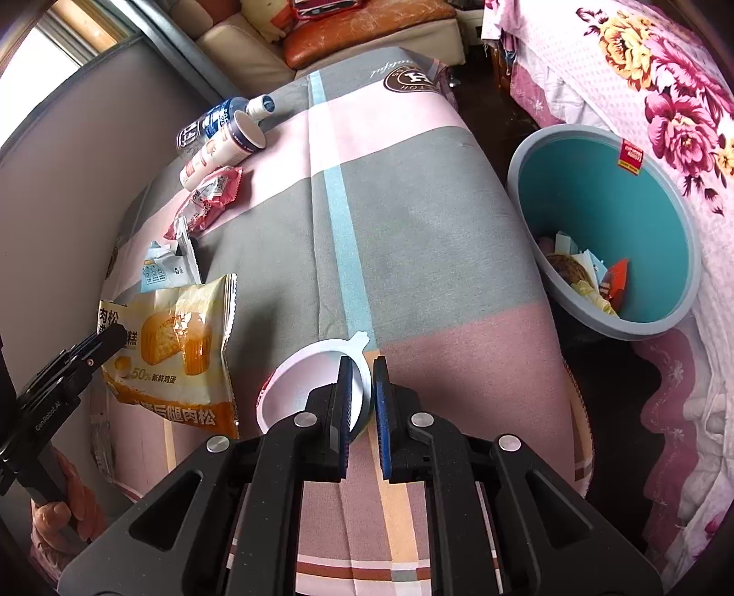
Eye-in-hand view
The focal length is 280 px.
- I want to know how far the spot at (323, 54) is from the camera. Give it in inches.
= 27.3
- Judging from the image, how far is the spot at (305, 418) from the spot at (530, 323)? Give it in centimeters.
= 12.2
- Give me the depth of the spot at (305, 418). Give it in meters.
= 0.075
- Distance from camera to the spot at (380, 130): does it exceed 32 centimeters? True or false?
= False
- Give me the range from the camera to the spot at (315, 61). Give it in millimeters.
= 721
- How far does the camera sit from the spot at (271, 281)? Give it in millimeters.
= 204
